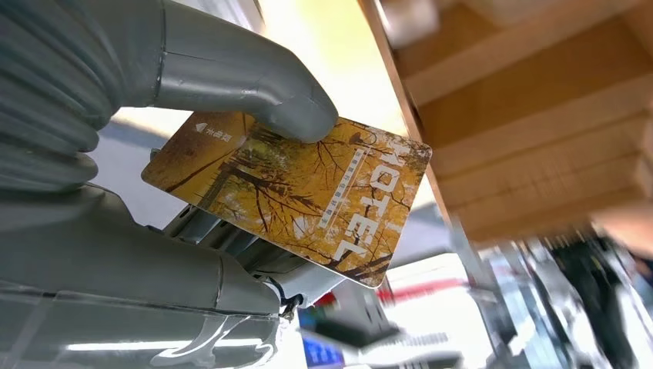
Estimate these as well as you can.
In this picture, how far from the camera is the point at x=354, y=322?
1338 millimeters

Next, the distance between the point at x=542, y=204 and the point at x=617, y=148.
47 millimeters

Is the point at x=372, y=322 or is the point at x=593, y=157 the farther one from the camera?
the point at x=372, y=322

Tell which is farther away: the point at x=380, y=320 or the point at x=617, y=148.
the point at x=380, y=320

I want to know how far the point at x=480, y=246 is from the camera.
219 millimeters

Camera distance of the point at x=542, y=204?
198 millimeters

